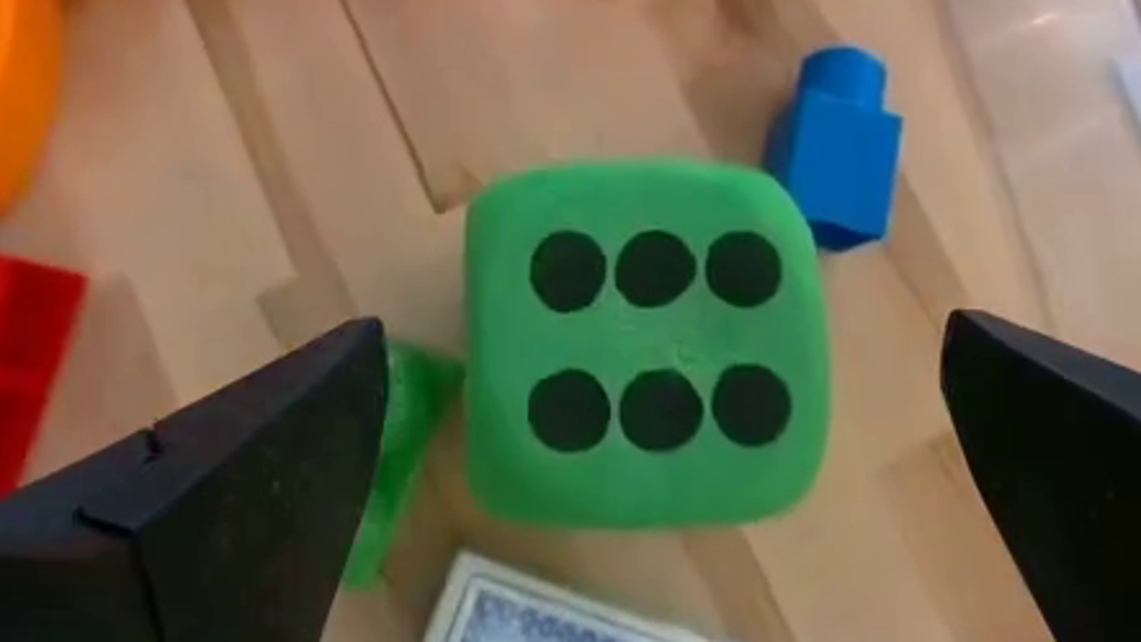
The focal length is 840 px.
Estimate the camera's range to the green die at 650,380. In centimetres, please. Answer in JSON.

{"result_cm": 17.5}

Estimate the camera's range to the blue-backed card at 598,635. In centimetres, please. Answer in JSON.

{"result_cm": 22.1}

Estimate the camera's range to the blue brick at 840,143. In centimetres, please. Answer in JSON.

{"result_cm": 24.1}

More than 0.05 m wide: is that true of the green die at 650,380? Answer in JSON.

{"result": true}

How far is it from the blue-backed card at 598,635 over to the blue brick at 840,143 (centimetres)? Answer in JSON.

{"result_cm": 15.1}

